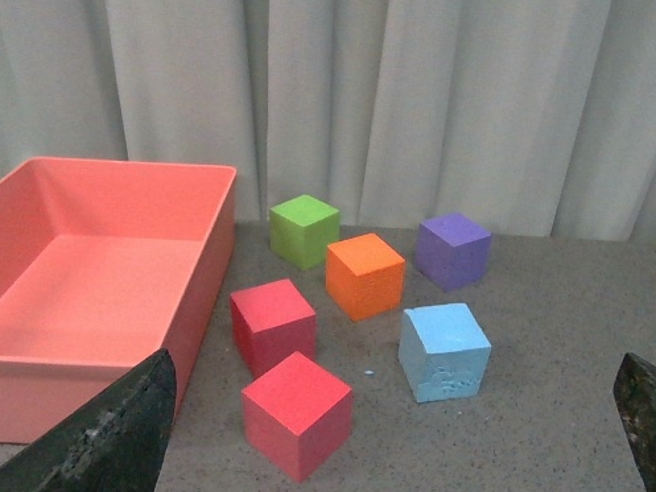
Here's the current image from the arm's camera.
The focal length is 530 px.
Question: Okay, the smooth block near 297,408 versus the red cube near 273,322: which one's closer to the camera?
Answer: the smooth block

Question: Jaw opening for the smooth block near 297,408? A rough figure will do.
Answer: 3 inches

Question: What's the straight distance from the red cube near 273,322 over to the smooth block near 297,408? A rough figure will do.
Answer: 4 inches

